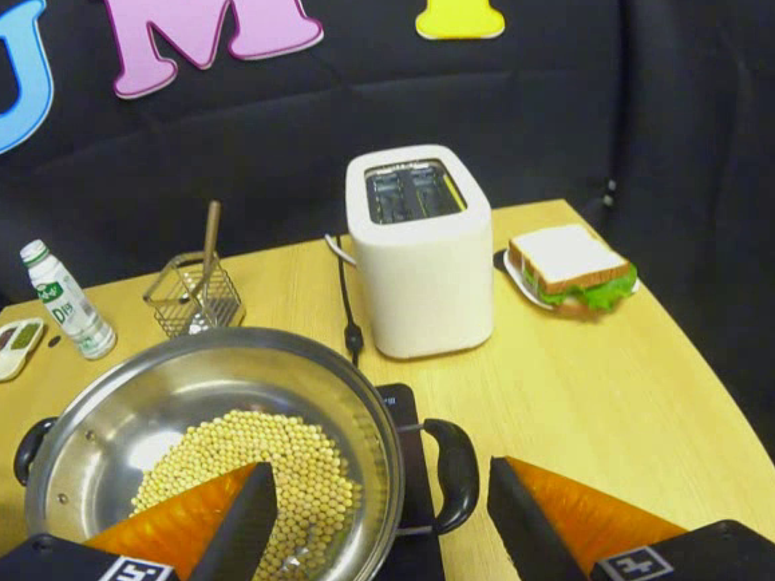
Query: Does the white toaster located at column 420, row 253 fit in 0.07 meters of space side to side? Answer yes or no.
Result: No.
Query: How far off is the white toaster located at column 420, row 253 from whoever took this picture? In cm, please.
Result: Approximately 35.5 centimeters.
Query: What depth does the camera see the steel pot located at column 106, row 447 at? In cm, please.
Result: Approximately 29.3 centimeters.
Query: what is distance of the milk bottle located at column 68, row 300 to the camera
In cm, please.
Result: Approximately 48.1 centimeters.
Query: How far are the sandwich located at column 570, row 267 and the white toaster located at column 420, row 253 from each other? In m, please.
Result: Approximately 0.191 meters.
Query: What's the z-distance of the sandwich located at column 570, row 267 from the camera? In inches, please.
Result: Approximately 17.1 inches.
